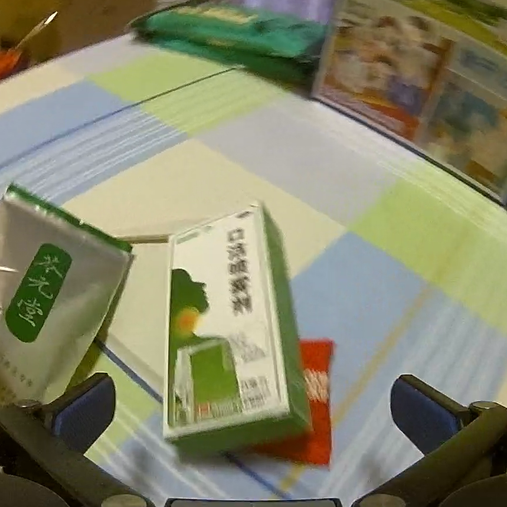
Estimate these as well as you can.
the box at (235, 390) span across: 0.06 metres
